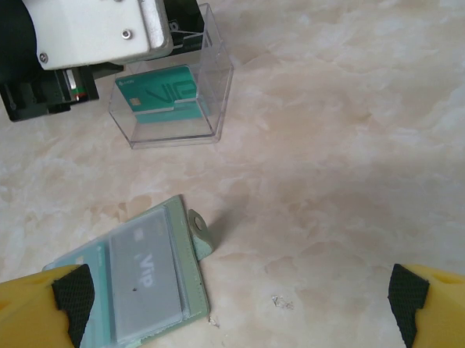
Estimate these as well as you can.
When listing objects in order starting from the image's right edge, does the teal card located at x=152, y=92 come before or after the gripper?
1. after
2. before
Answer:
1
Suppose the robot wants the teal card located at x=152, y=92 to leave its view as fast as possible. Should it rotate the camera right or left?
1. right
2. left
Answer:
1
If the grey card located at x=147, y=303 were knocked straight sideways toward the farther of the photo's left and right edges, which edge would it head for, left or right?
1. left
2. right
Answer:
2
